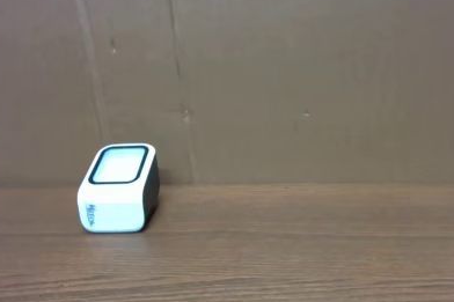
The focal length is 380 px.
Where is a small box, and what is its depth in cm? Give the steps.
Position in the image: (118, 189)
Endpoints: (80, 188), (159, 188)
Size in pixels = 159 - 80 = 79 px
True size ≈ 10.8 cm
Distance = focal length × true size / size in pixels = 380 × 10.8 / 79 = 51.9 cm
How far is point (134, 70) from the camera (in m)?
0.590
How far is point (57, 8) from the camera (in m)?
0.561
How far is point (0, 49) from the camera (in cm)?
59.3
